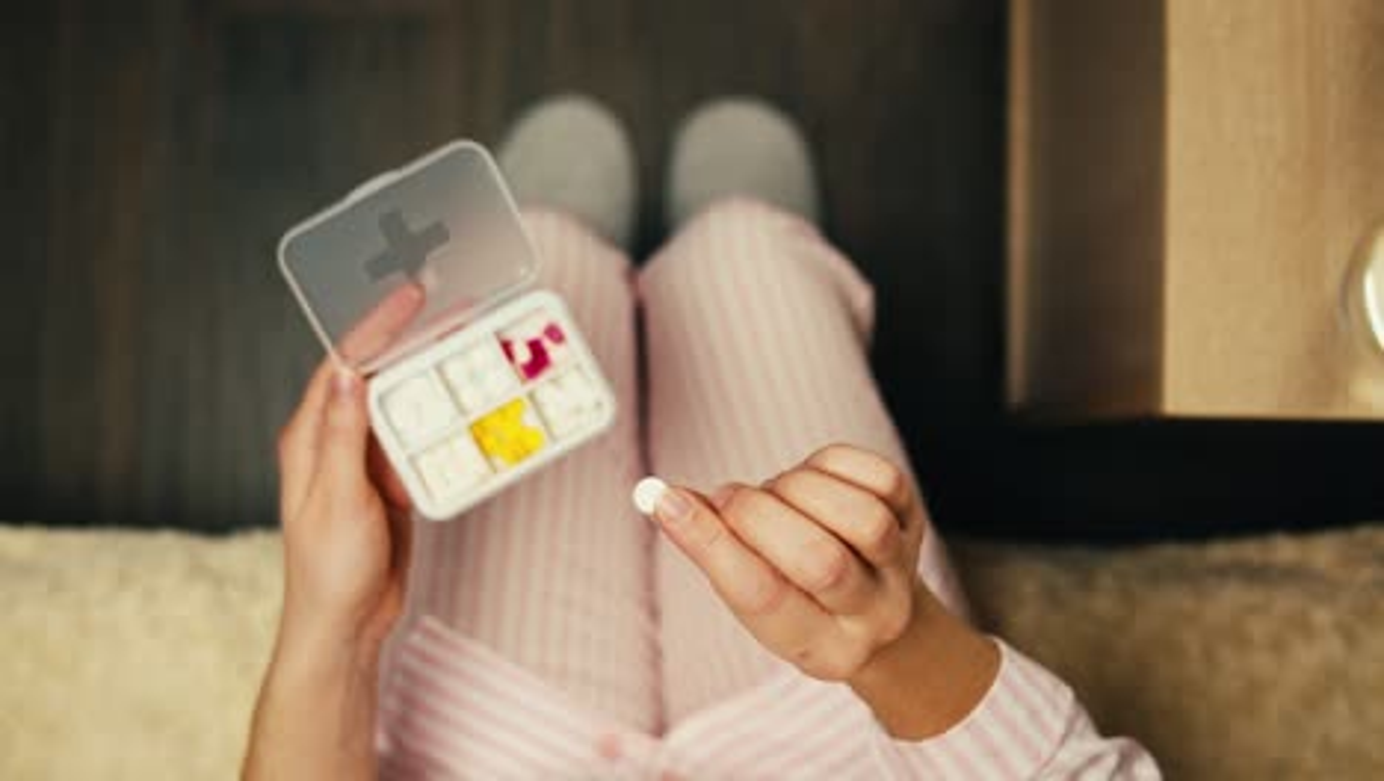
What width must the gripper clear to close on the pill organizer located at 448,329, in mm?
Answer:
Best guess: 76 millimeters.
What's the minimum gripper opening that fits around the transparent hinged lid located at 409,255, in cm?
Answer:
I'd put it at 8.8 centimeters.
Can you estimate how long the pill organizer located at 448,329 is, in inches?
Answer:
Around 4.9 inches long.
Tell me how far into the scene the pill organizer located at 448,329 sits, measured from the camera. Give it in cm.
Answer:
Close to 61.1 centimeters.
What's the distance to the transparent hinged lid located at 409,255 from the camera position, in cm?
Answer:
59.7 centimeters or so.
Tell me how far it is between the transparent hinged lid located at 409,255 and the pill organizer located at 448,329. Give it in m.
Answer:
0.033 meters
